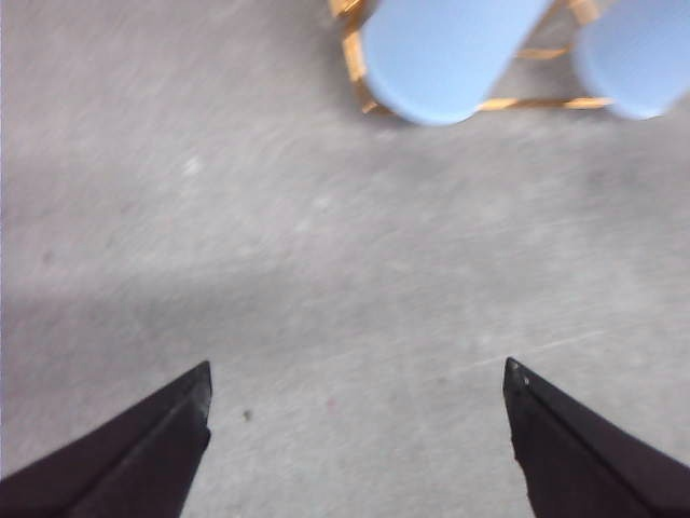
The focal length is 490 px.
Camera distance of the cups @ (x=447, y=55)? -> Maybe 247 mm.
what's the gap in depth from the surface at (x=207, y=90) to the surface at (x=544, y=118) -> Approximately 84 mm.
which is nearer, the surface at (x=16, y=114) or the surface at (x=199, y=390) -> That's the surface at (x=199, y=390).
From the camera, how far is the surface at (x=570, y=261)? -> It's 348 mm away.
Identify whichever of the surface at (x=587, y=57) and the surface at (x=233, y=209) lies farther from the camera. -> Probably the surface at (x=587, y=57).
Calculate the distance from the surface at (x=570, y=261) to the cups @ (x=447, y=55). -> Best guess: 179 mm.
